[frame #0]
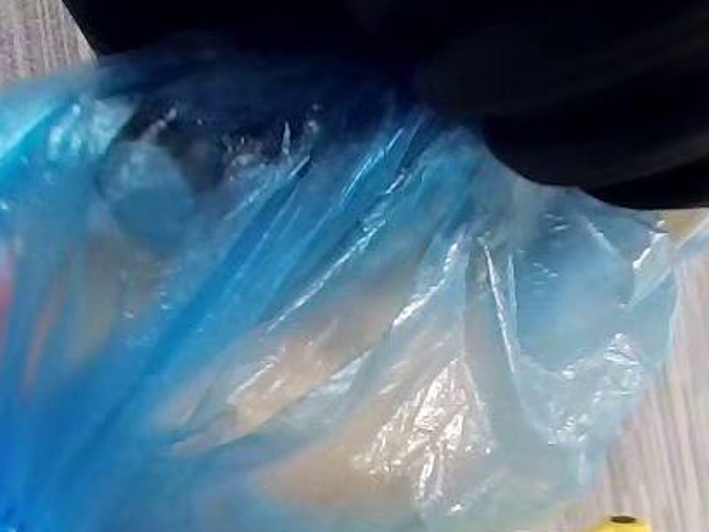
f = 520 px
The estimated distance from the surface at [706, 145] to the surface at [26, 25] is 70.5 cm.
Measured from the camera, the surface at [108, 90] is 9.4 cm away.
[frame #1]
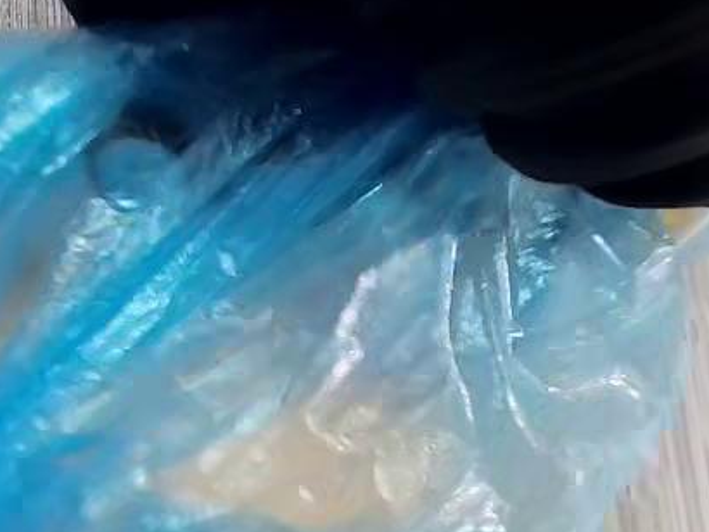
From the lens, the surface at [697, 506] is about 126.8 cm away.
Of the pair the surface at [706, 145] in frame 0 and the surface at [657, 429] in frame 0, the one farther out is the surface at [657, 429] in frame 0.
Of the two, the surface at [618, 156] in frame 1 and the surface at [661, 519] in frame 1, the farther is the surface at [661, 519] in frame 1.
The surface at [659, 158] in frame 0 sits 6.1 cm from the camera.
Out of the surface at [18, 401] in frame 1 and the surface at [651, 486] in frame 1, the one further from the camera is the surface at [651, 486] in frame 1.
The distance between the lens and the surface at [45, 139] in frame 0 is 9.4 cm.
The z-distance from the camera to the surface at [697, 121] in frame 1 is 6.3 cm.
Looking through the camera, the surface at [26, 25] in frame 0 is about 60.2 cm away.
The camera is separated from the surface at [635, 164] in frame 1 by 7.0 cm.
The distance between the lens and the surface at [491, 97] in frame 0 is 6.6 cm.
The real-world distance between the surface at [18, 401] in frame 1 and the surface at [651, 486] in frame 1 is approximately 141.2 cm.
